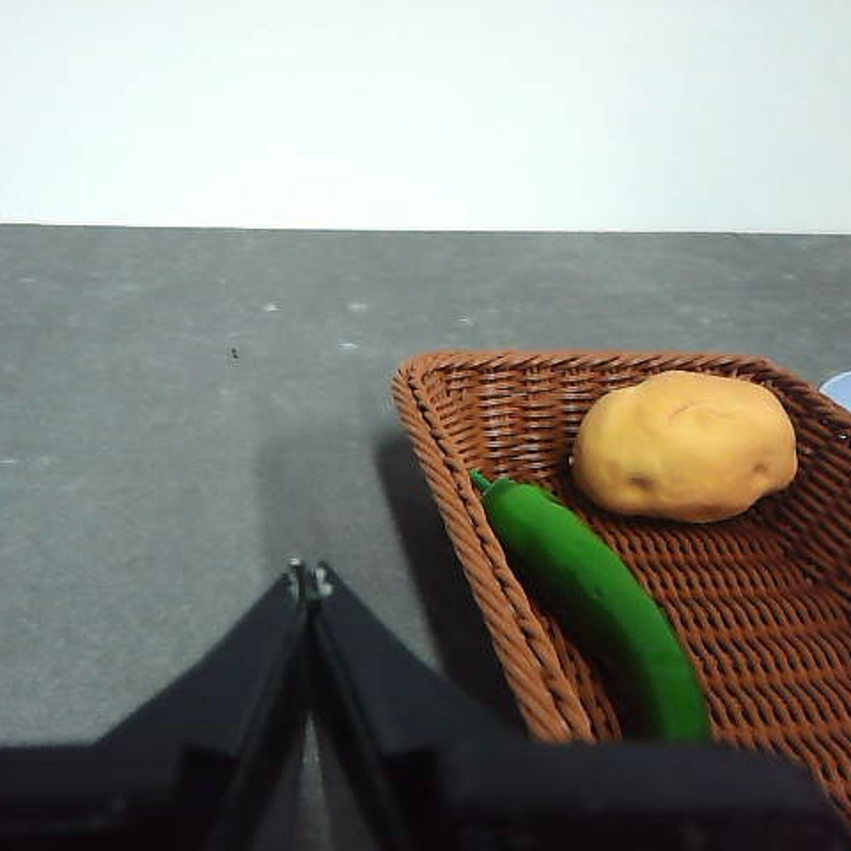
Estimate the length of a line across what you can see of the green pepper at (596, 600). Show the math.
Real span ≈ 3.2 cm
Opposite edges: (560, 625), (634, 576)
Span in the image = sqrt((634 - 560)^2 + (625 - 576)^2) = 89 px
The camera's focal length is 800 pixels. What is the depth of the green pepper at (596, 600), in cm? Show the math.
Distance = focal length * real span / span in the image = 800 * 3.2 / 89 = 28.8 cm
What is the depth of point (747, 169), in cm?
79.5
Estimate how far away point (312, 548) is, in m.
0.350
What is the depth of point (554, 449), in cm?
39.2
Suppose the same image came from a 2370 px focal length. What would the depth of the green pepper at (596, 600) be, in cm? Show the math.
Distance = focal length * real span / span in the image = 2370 * 3.2 / 89 = 85.2 cm
